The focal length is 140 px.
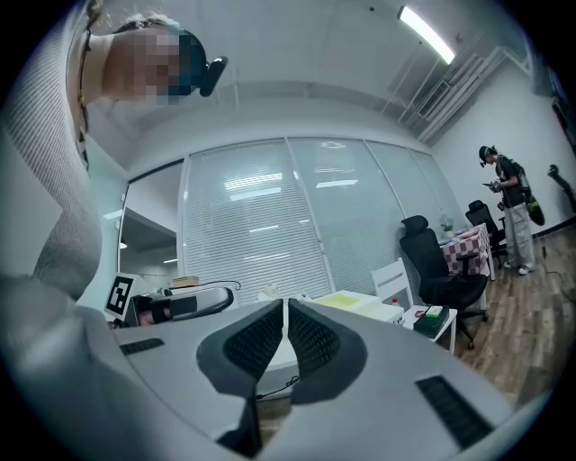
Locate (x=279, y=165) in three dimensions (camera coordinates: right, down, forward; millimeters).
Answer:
(-82, -640, 1233)

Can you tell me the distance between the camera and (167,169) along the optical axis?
112.7 centimetres

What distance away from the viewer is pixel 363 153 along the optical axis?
142.2 centimetres

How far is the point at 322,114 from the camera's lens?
1.544m

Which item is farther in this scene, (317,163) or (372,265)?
(317,163)

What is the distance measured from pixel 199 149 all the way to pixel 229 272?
1284 millimetres

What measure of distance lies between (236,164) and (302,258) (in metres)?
1.067

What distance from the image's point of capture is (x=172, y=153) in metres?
1.116

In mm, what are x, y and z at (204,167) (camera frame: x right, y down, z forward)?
(-823, -638, 1148)

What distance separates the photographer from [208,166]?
1.155 m

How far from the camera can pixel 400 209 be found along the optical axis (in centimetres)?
124.1

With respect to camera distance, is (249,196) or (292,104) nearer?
(249,196)

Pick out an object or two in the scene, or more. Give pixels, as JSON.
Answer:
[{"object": "black chair", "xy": [441, 271]}]

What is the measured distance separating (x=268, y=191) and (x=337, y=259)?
79.8 centimetres

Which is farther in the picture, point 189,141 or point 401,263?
point 189,141

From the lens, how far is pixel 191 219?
0.984 meters

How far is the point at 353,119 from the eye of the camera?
161.7 centimetres

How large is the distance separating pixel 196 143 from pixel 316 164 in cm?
133.2
